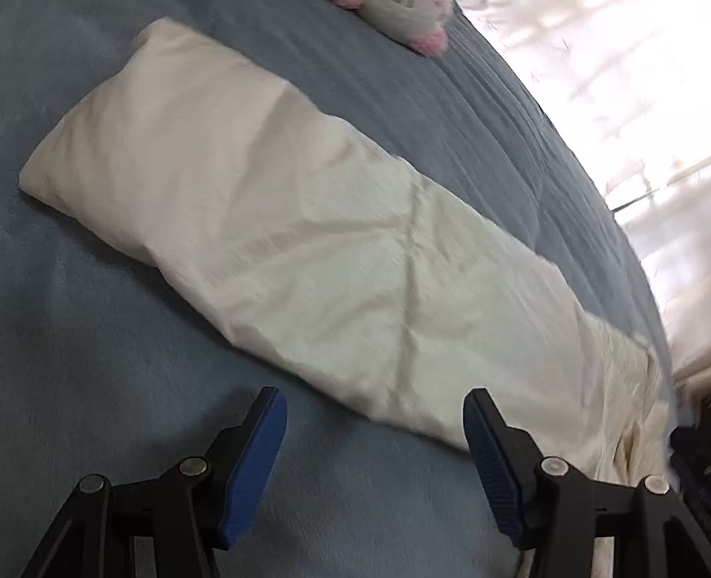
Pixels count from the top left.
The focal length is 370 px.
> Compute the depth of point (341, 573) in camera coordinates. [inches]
Approximately 4.7 in.
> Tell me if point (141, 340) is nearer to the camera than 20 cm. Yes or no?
yes
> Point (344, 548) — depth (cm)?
The camera is 12.6 cm from point (344, 548).
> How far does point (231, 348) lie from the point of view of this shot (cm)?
About 13.3 cm from the camera.
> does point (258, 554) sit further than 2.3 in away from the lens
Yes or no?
yes
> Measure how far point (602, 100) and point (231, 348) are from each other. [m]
About 1.662 m, straight-line.
